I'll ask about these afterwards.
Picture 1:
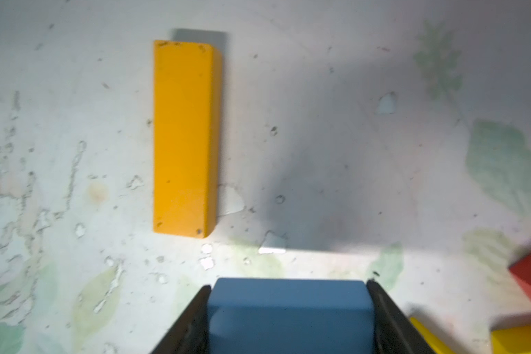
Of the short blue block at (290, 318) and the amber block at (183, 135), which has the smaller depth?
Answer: short blue block
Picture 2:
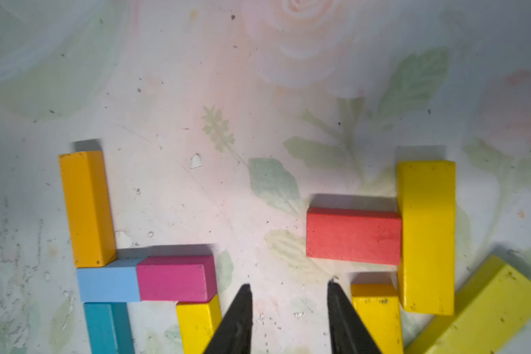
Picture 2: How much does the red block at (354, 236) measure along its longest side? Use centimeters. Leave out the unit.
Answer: 6
